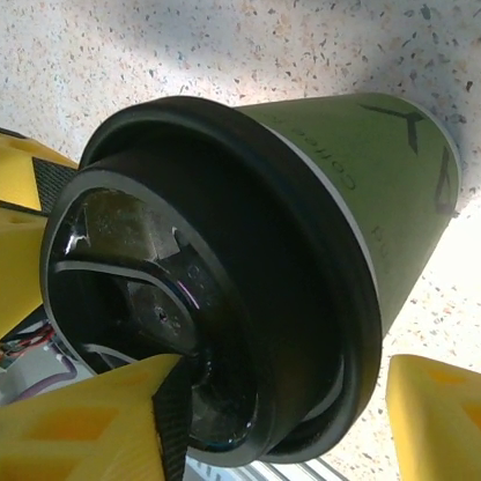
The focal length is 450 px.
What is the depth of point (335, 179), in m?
0.09
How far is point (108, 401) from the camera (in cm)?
7.0
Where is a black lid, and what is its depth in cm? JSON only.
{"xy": [198, 243], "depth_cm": 7.4}
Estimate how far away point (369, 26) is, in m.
0.17
